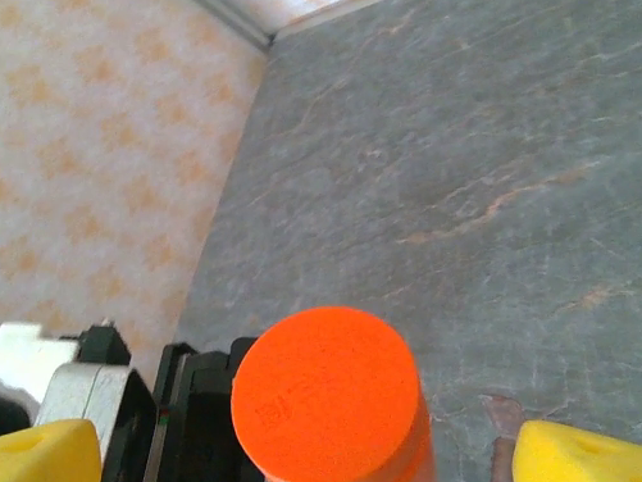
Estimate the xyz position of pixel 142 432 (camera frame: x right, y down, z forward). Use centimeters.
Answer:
(-6.1, 6.6, 16.8)

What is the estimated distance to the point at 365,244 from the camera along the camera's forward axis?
1.706 ft

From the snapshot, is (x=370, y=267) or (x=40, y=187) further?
(x=40, y=187)

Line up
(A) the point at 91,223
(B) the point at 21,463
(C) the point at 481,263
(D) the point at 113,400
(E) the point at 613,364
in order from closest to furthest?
(B) the point at 21,463 < (D) the point at 113,400 < (E) the point at 613,364 < (C) the point at 481,263 < (A) the point at 91,223

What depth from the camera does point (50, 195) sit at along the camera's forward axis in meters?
0.671

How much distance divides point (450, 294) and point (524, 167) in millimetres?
123

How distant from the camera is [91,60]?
0.695 metres

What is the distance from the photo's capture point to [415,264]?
46.7 cm

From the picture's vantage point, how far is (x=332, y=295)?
52.8 cm

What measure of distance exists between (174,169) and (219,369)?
25.25 inches

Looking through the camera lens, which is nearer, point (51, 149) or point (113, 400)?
point (113, 400)

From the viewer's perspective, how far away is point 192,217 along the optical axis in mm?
815

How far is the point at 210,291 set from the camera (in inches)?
27.35

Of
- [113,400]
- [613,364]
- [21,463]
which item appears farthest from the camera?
[613,364]

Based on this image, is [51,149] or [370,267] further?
[51,149]

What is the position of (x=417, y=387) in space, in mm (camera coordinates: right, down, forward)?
(24, 37, 125)

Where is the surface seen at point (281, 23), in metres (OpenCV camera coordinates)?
(-0.066, -0.360, 0.837)

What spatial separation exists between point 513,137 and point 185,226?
0.536 m

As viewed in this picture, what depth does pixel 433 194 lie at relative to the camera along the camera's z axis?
1.576ft

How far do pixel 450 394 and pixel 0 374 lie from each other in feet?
1.080

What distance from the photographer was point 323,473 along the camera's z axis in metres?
0.117

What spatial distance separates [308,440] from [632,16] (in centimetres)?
43.9

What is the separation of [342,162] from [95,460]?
522mm
